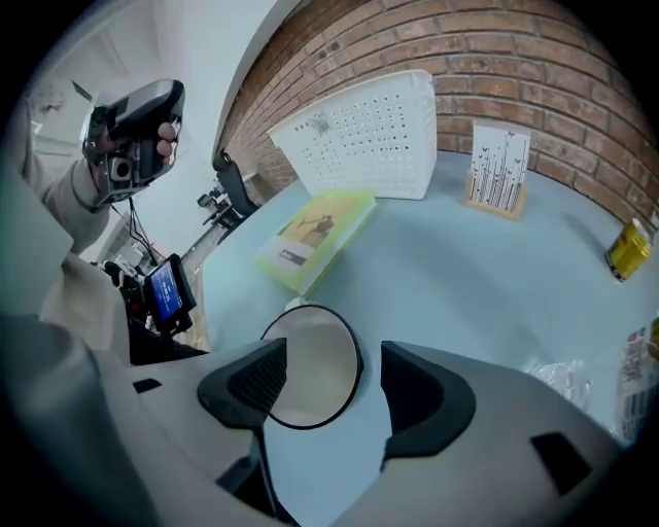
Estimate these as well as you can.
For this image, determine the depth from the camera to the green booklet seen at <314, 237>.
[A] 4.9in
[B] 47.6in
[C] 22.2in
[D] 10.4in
D
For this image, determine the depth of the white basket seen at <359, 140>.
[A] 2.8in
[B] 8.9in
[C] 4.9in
B
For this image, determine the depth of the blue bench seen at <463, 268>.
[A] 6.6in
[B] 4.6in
A
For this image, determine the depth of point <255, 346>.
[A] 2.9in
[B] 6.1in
A
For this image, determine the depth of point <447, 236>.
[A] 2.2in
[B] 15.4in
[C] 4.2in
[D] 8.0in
D
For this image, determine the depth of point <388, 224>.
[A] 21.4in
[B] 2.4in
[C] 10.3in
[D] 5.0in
C
